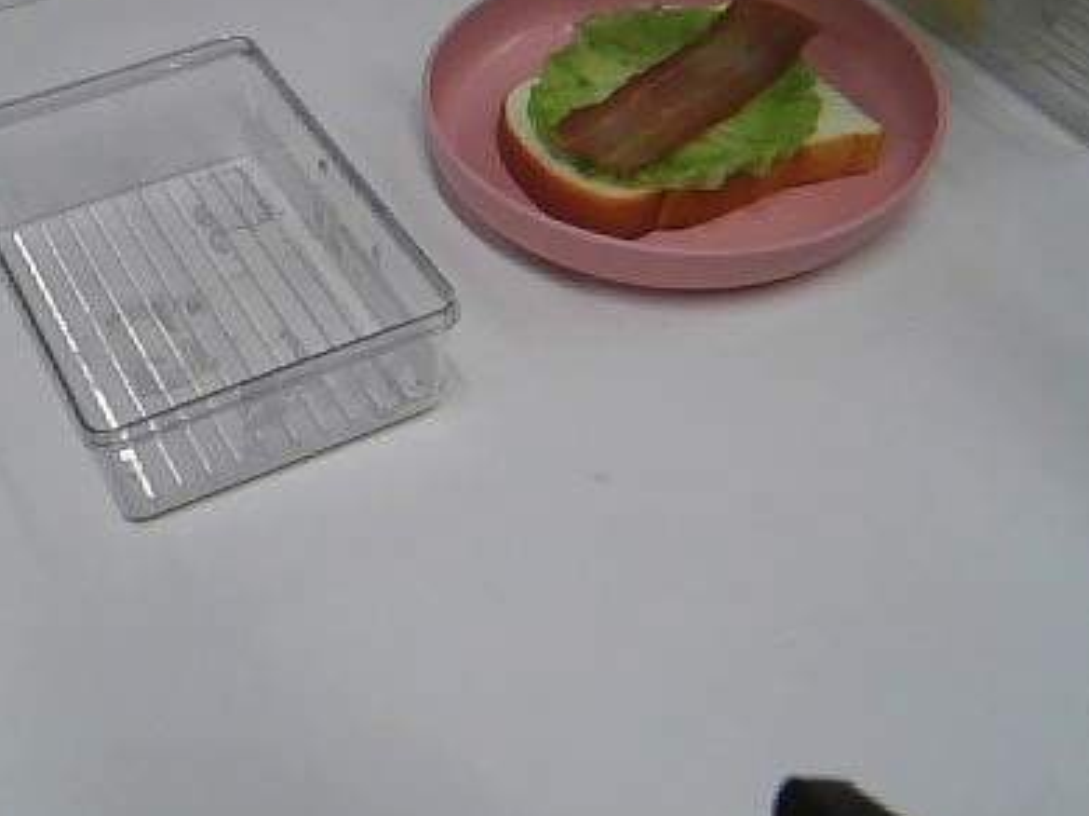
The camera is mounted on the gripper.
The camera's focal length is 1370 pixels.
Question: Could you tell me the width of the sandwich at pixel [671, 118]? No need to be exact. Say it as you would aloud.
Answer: one hundred thirty-two millimetres

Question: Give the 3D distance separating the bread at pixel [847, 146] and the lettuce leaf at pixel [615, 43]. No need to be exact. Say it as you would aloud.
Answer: one hundred seven millimetres

